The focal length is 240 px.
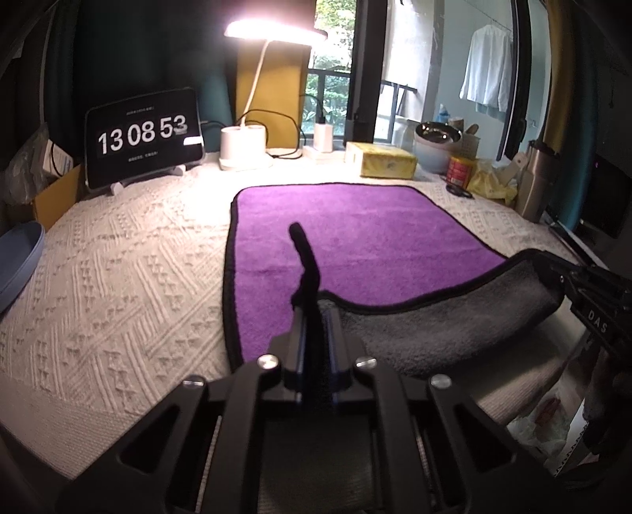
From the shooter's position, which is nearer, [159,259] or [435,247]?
[159,259]

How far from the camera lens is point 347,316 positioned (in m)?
0.147

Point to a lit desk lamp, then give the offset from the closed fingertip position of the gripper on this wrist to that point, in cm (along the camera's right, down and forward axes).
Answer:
(245, 152), offset (-13.5, -23.8, 30.5)

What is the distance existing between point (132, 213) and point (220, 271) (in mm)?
199

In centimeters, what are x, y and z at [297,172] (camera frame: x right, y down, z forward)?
(-3.0, -14.8, 41.6)

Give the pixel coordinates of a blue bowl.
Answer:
[18, 261]

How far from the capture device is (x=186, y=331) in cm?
14.3

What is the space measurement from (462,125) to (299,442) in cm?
71.2

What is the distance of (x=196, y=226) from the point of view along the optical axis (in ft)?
0.818

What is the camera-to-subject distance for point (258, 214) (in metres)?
0.272

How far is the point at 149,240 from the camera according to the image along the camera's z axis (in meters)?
0.221

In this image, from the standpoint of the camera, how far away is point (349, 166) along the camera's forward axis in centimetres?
46.1

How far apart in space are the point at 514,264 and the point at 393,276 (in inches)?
5.29

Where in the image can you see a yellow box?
[385, 160]

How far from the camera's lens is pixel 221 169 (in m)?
0.414

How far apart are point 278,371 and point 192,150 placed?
469 mm

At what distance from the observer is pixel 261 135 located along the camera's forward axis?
1.429ft

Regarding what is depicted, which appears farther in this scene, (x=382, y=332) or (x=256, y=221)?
(x=256, y=221)

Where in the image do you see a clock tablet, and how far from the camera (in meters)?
(144, 137), 0.339 meters

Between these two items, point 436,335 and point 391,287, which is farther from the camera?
point 391,287

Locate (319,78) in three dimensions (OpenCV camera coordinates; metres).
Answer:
(0.049, -1.624, 1.793)

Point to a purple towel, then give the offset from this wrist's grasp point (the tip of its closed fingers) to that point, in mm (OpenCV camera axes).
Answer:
[356,233], offset (45, -58, 122)
